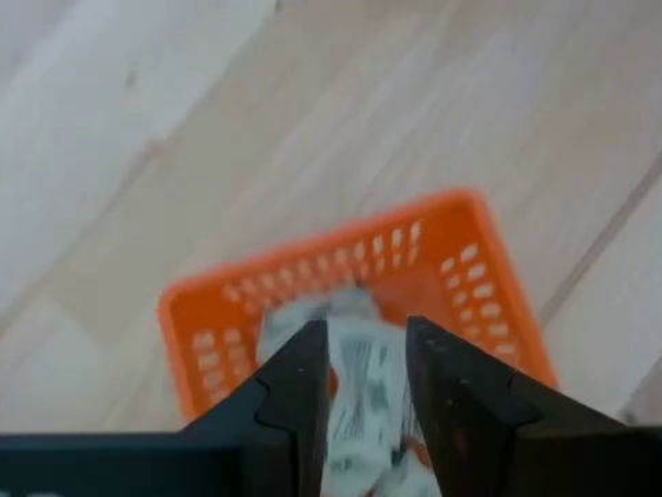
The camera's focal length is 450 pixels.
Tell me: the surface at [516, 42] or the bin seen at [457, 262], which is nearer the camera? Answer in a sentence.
Between the surface at [516, 42] and the bin seen at [457, 262], the one more in the foreground is the bin seen at [457, 262].
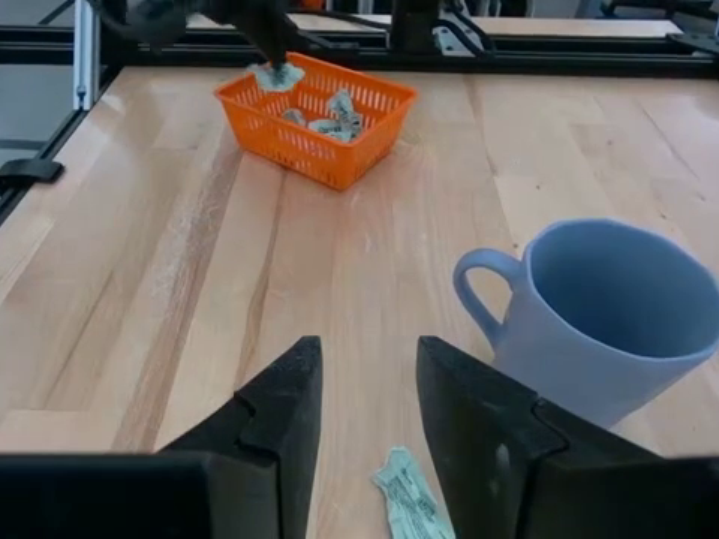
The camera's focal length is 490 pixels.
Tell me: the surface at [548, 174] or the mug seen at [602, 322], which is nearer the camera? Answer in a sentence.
Between the surface at [548, 174] and the mug seen at [602, 322], the one more in the foreground is the mug seen at [602, 322].
